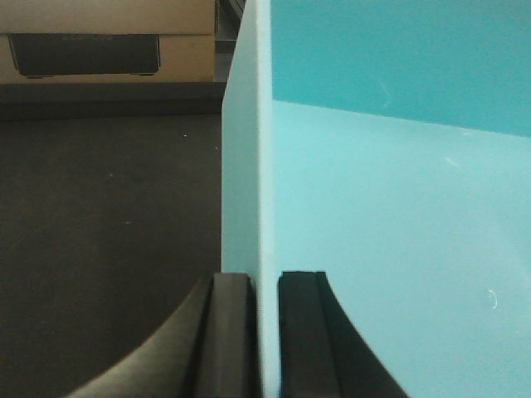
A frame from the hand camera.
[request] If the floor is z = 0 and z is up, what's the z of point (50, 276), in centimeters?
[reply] 0.0 cm
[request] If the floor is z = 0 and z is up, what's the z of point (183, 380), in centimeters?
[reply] 41.5 cm
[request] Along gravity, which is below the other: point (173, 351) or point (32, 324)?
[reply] point (32, 324)
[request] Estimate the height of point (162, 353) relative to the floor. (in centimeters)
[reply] 41.0 cm
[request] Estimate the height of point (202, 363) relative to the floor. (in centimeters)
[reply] 40.7 cm
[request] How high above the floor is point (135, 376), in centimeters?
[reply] 41.2 cm
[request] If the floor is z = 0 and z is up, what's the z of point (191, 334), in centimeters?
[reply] 40.7 cm
